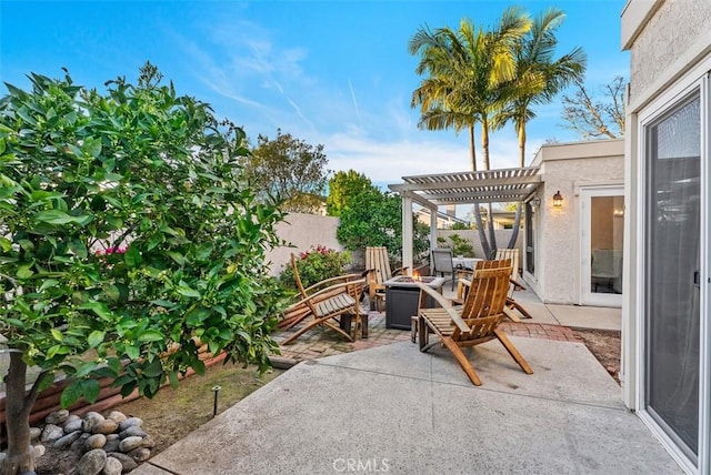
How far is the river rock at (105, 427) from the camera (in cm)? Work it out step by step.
Edges: (93, 425), (117, 428)
Physical span ≈ 16.7 cm
Span in pixels = sqrt((117 - 93)^2 + (428 - 425)^2) = 24 px
Focal length ≈ 330 px
Depth = focal length * physical span / span in pixels = 330 * 16.7 / 24 = 229.6 cm
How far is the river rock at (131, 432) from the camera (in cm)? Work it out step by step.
Edges: (119, 433), (146, 432)
Physical span ≈ 17.7 cm
Span in pixels = sqrt((146 - 119)^2 + (433 - 432)^2) = 27 px
Depth = focal length * physical span / span in pixels = 330 * 17.7 / 27 = 216.3 cm
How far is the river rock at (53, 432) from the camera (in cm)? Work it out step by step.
Edges: (42, 433), (63, 433)
Physical span ≈ 14.3 cm
Span in pixels = 63 - 42 = 21 px
Depth = focal length * physical span / span in pixels = 330 * 14.3 / 21 = 224.7 cm
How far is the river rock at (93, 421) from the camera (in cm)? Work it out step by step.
Edges: (83, 419), (104, 419)
Physical span ≈ 14.2 cm
Span in pixels = 104 - 83 = 21 px
Depth = focal length * physical span / span in pixels = 330 * 14.2 / 21 = 223.1 cm
